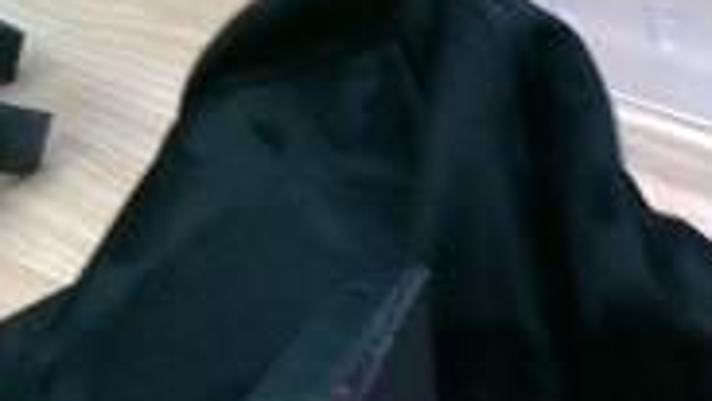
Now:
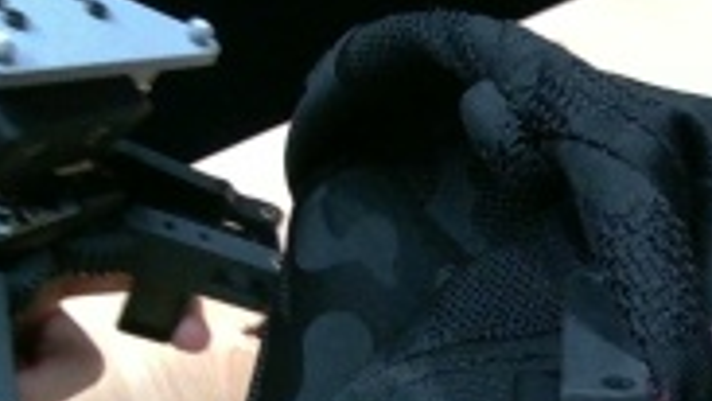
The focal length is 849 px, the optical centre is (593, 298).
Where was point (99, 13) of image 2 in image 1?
moved
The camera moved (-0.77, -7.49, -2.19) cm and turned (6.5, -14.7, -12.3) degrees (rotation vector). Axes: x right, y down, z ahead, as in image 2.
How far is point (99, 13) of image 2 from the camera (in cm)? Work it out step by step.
Match in image 1: it moved, so can't triangulate
Estimated depth ≈ 22.0 cm
